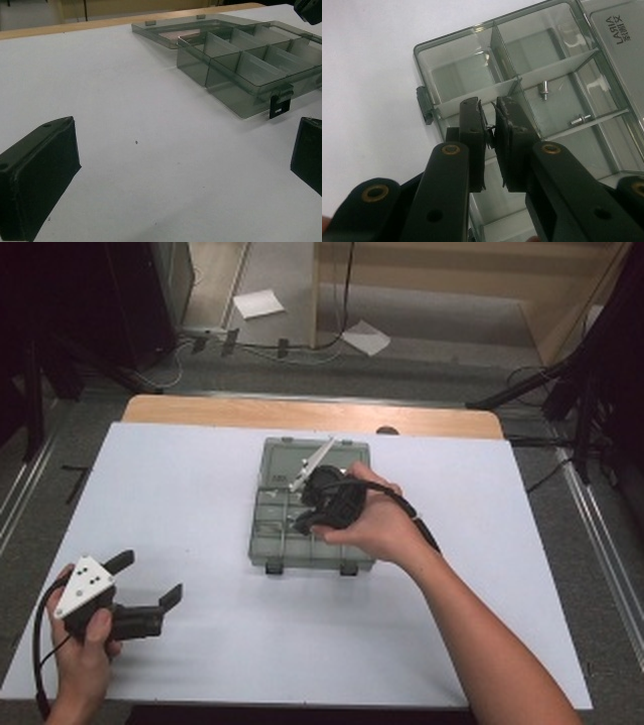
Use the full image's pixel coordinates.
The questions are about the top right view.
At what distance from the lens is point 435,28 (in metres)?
0.21

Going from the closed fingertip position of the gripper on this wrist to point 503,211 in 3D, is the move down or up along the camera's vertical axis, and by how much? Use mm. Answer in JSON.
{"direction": "down", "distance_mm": 69}

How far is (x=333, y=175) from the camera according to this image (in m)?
0.19

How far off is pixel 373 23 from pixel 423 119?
0.11 m

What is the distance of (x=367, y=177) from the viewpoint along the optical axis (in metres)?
0.19

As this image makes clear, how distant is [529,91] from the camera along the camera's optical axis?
7.81 inches

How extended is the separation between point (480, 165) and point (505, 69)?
0.377ft

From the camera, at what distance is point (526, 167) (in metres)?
0.08

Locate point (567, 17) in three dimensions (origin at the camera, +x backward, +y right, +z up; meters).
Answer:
(-0.207, 0.078, 0.096)

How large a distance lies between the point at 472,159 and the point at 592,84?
0.16 m

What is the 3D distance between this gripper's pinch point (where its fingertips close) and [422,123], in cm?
9.9

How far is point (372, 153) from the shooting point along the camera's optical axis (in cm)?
18.9

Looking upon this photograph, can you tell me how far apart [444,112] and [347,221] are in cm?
12.8

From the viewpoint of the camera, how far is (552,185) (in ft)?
0.20

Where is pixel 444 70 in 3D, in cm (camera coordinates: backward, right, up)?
(-20.0, -3.6, 4.7)

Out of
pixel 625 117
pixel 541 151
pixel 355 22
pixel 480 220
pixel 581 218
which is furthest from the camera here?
pixel 355 22

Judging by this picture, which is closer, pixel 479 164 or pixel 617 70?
pixel 479 164

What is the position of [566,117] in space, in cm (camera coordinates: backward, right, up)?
(-19.6, 7.3, 0.3)

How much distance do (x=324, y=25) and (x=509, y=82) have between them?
19.4cm

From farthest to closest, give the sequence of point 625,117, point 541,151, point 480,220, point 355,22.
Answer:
point 355,22 → point 480,220 → point 625,117 → point 541,151

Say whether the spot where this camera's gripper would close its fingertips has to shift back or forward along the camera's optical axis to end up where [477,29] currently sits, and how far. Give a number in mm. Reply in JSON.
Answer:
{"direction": "forward", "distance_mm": 52}

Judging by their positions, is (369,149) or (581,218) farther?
(369,149)

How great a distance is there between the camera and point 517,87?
164 mm

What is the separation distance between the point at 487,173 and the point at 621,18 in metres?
0.18

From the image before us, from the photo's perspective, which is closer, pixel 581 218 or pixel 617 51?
pixel 581 218

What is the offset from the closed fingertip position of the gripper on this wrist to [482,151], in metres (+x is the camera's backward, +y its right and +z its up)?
(0.030, -0.003, -0.005)

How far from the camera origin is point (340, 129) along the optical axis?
192 millimetres
